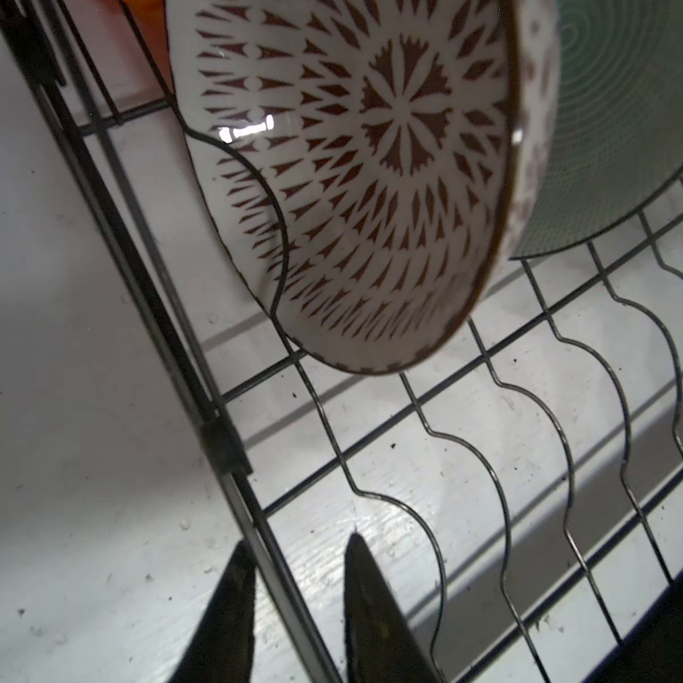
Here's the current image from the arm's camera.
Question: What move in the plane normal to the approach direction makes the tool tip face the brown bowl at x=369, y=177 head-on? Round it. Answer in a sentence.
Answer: 2 cm right and 7 cm up should do it.

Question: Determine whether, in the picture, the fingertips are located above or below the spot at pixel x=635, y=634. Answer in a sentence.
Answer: In the picture, the fingertips are above the spot at pixel x=635, y=634.

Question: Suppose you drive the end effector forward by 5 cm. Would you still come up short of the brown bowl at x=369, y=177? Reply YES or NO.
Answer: YES

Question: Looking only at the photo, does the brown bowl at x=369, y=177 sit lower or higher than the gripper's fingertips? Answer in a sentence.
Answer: In the photo, the brown bowl at x=369, y=177 appears higher than the gripper's fingertips.

